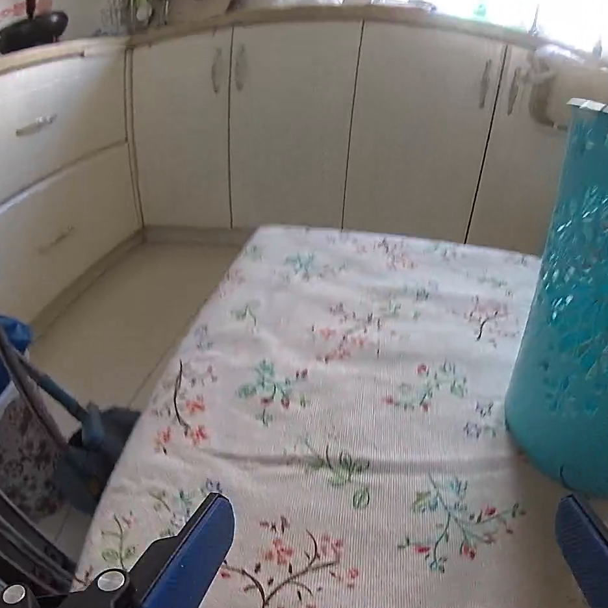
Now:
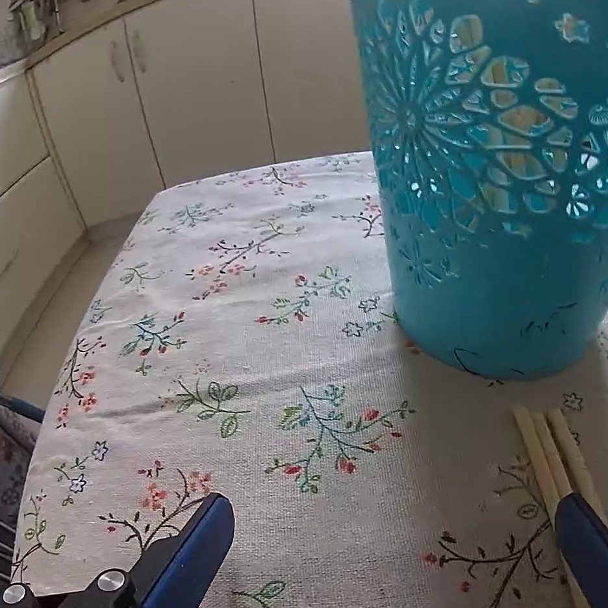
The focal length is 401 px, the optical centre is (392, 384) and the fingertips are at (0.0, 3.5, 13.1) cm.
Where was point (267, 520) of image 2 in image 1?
[398, 591]
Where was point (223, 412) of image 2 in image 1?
[354, 483]
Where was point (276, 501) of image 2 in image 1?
[406, 575]
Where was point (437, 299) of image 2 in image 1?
[564, 425]
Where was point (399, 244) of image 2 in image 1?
[547, 374]
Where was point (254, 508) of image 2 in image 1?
[386, 579]
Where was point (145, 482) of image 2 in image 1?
[269, 536]
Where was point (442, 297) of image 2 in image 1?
[569, 425]
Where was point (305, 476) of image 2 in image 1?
[434, 556]
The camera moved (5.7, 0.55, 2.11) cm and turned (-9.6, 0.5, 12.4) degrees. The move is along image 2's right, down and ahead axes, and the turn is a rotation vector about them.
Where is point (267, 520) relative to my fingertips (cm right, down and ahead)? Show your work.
Same point in image 1: (398, 591)
Lens distortion: too large to triangulate
Depth by eye ≈ 12.4 cm
Right of the camera ≈ -4.2 cm
Down from the camera ≈ 4.5 cm
From the fingertips = (right, down, depth) − fingertips = (-4.2, 4.5, 12.4) − (0.0, 3.5, 13.1) = (-4.2, 1.0, -0.7) cm
Between the fingers? maybe
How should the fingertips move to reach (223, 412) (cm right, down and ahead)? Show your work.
Same point in image 1: (354, 483)
Lens distortion: too large to triangulate
Depth by eye ≈ 15.1 cm
Right of the camera ≈ -6.8 cm
Down from the camera ≈ 1.1 cm
From the fingertips = (right, down, depth) − fingertips = (-6.8, 1.1, 15.1) − (0.0, 3.5, 13.1) = (-6.8, -2.4, 2.0) cm
Between the fingers? no
